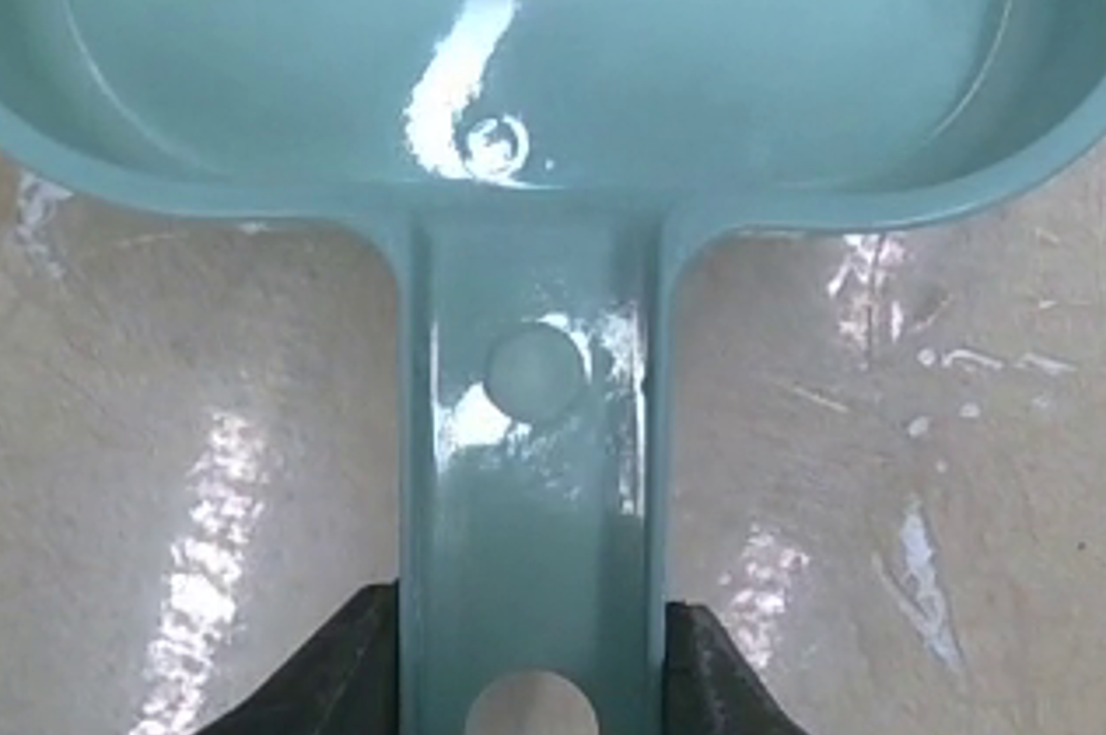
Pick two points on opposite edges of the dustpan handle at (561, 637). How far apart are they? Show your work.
True size ≈ 2.4 cm
Opposite edges: (404, 637), (656, 637)
Apparent size = 656 − 404 = 252 px
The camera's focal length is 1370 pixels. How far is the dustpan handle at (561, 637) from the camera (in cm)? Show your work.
Distance = focal length × true size / apparent size = 1370 × 2.4 / 252 = 13.0 cm
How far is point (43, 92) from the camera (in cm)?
15.0
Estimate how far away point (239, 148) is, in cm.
16.2
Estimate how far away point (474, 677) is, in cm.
13.2
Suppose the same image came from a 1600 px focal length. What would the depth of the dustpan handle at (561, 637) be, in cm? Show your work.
Distance = focal length × true size / apparent size = 1600 × 2.4 / 252 = 15.2 cm
